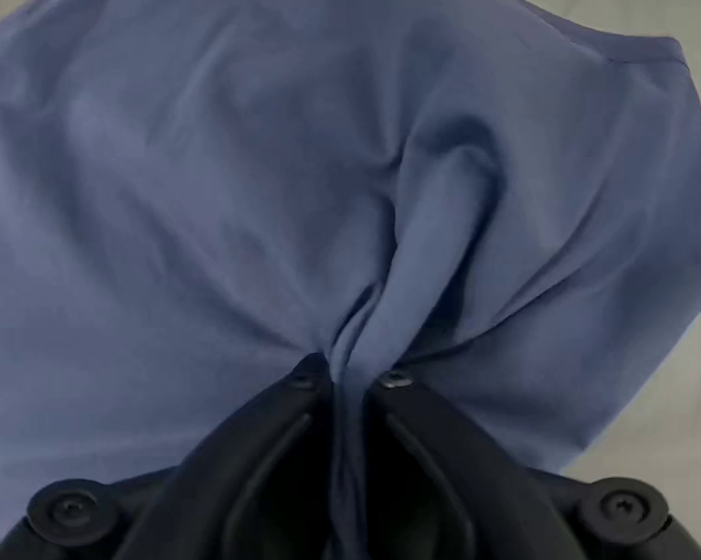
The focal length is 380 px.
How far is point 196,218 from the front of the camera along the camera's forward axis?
0.428ft

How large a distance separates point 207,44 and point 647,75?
0.21 meters

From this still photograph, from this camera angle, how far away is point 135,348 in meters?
0.14

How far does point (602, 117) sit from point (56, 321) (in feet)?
0.84

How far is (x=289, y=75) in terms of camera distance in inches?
5.15

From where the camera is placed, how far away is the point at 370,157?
130 millimetres

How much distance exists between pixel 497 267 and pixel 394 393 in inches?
2.31

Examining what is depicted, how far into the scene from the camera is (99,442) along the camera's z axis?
140 millimetres

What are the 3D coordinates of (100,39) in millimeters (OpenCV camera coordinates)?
(-128, -114, 137)

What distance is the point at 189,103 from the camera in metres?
0.13

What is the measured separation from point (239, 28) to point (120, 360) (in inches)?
5.89

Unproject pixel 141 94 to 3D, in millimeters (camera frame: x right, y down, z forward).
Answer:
(-91, -76, 133)

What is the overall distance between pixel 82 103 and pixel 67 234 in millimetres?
63

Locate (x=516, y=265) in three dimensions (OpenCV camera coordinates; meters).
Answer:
(0.057, -0.003, 0.123)

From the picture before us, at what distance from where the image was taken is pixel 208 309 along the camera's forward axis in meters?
0.13

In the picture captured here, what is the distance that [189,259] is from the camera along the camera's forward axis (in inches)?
5.24

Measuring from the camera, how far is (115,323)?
0.447 ft

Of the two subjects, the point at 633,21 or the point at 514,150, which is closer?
the point at 514,150
